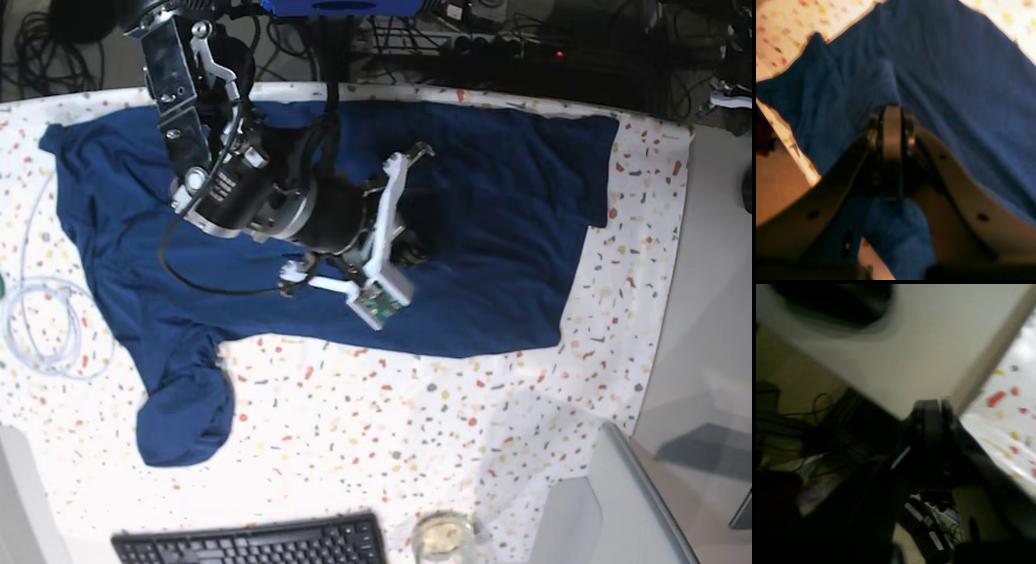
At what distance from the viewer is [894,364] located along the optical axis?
202 millimetres

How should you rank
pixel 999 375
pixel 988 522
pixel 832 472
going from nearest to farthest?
pixel 988 522
pixel 999 375
pixel 832 472

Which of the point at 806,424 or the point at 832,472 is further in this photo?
the point at 832,472

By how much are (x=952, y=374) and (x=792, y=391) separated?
3.097 feet

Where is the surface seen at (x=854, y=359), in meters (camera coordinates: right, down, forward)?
(-0.036, -0.059, 0.204)

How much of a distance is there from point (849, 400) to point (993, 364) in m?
0.800

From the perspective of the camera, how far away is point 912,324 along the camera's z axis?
0.678 ft

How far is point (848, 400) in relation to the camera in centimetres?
93.9

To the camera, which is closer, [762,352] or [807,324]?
[807,324]

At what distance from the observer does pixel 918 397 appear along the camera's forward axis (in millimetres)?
195

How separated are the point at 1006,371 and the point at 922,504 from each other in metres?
0.789

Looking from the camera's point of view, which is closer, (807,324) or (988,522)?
(988,522)

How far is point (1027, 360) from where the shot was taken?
0.182m

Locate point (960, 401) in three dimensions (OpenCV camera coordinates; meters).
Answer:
(0.061, -0.021, 0.191)

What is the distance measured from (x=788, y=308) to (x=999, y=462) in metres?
0.234

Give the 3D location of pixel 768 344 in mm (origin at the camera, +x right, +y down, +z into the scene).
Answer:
(-564, -360, 1058)

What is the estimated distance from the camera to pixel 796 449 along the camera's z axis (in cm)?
77.2

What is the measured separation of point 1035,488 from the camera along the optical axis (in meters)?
0.153

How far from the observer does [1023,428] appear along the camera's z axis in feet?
0.579

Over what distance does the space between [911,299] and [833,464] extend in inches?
31.99

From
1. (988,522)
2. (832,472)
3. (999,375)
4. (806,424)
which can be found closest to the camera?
(988,522)

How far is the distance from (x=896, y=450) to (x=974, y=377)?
0.144m

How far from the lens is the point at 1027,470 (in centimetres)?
16.0
